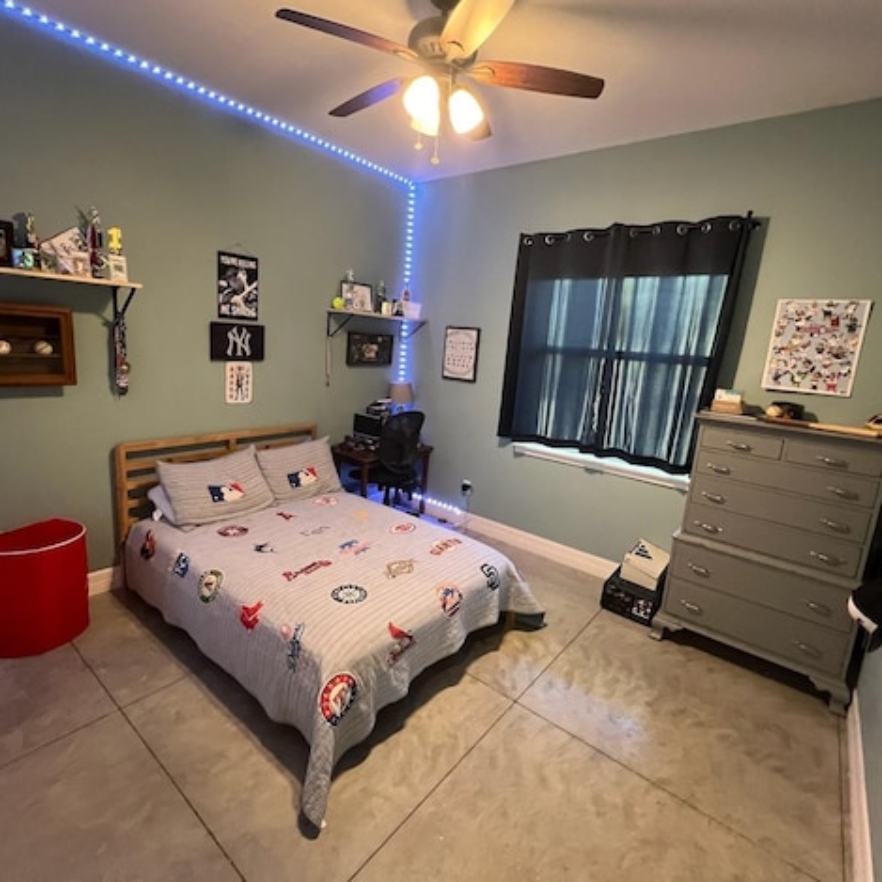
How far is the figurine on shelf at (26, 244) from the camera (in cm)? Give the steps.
Opposite edges: (27, 212), (26, 269)
Actual span: about 24.3 cm
Apparent span = sqrt((27 - 26)^2 + (269 - 212)^2) = 57 px
Focal length: about 470 px
Distance = focal length * actual span / apparent span = 470 * 24.3 / 57 = 200.4 cm
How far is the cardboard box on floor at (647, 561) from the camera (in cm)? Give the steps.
Opposite edges: (653, 544), (634, 584)
Actual span: about 26.2 cm
Apparent span = sqrt((653 - 634)^2 + (584 - 544)^2) = 44 px
Distance = focal length * actual span / apparent span = 470 * 26.2 / 44 = 279.9 cm
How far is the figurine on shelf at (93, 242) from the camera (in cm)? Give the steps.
Opposite edges: (88, 208), (101, 277)
Actual span: about 33.2 cm
Apparent span = sqrt((101 - 88)^2 + (277 - 208)^2) = 70 px
Distance = focal length * actual span / apparent span = 470 * 33.2 / 70 = 222.9 cm
